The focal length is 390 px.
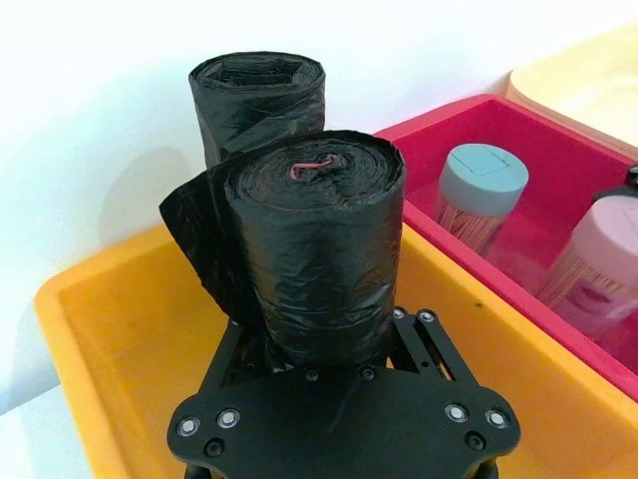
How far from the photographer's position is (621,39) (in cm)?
49.2

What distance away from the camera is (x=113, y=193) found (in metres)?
0.17

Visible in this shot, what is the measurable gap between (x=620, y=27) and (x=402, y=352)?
57.2 centimetres

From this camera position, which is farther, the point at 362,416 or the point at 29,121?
the point at 29,121

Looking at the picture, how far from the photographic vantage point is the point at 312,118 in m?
0.13

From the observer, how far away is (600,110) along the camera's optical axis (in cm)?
49.3

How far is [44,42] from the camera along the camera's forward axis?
13.0 cm

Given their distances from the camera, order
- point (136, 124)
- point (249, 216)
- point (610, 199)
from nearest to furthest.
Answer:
point (249, 216)
point (136, 124)
point (610, 199)

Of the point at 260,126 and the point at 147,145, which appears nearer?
the point at 260,126

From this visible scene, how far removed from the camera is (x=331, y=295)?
0.10 meters

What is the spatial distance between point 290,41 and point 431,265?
0.442 ft

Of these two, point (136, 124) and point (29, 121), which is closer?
point (29, 121)

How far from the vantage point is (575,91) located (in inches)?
19.13

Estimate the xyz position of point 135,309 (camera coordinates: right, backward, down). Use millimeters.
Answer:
(-100, -214, 38)

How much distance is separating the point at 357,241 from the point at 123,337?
0.18 metres

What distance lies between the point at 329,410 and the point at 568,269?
0.18 metres

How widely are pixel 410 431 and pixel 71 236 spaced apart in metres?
0.16

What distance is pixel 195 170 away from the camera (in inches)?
7.78

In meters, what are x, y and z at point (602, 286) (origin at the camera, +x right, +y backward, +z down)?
(0.152, -0.208, 0.025)

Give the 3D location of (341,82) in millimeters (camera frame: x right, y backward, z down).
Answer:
(14, -235, -95)

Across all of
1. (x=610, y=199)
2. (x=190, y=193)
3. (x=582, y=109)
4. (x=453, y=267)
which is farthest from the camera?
(x=582, y=109)

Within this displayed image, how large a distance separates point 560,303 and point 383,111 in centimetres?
16.8

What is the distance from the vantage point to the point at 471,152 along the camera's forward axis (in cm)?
25.4
